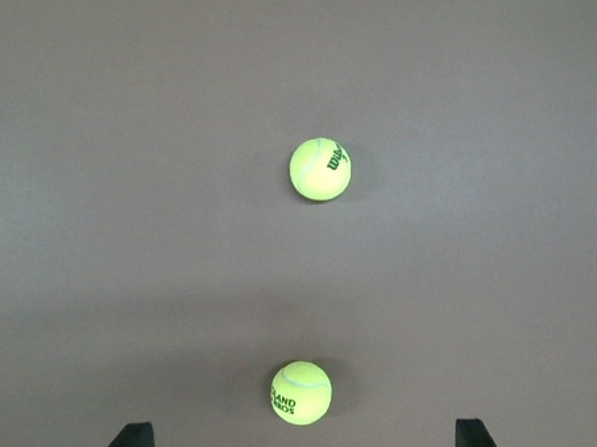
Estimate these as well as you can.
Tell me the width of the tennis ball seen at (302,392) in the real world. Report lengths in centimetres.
6.6 centimetres

